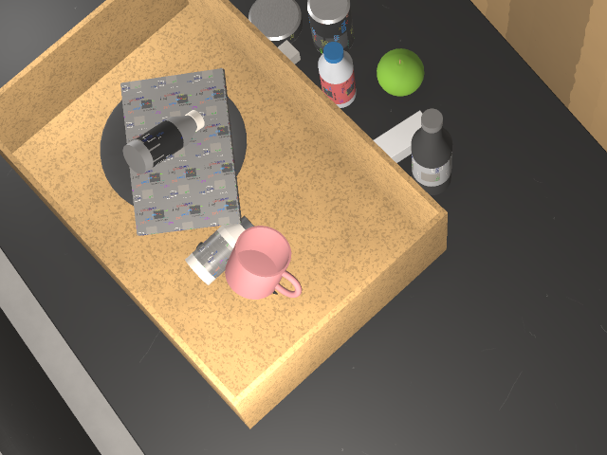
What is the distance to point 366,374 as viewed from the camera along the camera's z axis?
2058 millimetres

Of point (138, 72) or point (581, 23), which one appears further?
point (138, 72)

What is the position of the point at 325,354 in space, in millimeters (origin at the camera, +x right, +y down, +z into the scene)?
(33, 186, 2042)

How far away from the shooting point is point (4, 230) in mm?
2180

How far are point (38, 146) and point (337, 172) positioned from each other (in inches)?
18.89

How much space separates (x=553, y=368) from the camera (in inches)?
80.20

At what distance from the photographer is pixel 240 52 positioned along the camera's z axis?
223.0cm

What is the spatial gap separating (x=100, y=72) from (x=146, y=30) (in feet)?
0.330

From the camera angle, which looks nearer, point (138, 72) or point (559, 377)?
point (559, 377)

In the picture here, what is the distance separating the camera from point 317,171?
2164 millimetres

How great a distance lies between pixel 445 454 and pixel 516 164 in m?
0.462

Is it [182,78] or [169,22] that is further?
[169,22]

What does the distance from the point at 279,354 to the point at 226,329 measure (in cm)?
9.0

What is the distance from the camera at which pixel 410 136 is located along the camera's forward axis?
213.2 cm

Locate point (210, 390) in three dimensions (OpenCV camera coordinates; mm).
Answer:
(-139, 242, 2071)

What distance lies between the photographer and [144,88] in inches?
82.83

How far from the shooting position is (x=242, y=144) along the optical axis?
85.53 inches
